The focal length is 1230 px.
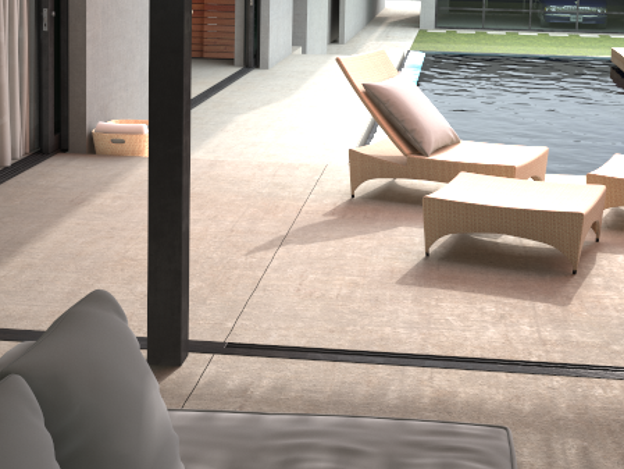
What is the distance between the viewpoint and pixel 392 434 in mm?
2856

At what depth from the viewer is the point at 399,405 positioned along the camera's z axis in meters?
4.13

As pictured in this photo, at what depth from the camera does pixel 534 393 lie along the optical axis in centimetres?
426

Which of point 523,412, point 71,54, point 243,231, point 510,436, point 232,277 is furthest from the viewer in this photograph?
point 71,54

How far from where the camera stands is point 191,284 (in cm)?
548

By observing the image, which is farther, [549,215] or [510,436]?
[549,215]

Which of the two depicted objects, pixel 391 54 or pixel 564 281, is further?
pixel 391 54

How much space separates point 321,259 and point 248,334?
116 cm

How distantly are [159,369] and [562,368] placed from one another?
1.44m

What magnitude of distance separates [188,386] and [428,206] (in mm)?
2080

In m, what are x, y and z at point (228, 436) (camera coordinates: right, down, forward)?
(-0.19, 0.45, 2.85)

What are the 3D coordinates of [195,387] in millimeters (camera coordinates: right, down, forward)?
(-394, 509, 4240)

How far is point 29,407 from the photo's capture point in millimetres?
1806

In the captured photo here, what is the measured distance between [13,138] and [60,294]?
304 cm

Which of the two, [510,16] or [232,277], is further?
[510,16]

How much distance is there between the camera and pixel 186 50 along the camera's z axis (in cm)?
420

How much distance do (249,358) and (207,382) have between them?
0.27 m

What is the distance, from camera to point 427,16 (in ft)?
108

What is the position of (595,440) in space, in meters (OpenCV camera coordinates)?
(0.87, 0.62, 3.89)

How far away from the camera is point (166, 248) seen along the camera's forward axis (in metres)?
4.33

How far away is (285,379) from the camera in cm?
433

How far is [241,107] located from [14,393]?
36.8 ft

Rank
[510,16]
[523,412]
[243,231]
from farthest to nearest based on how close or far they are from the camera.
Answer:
[510,16], [243,231], [523,412]
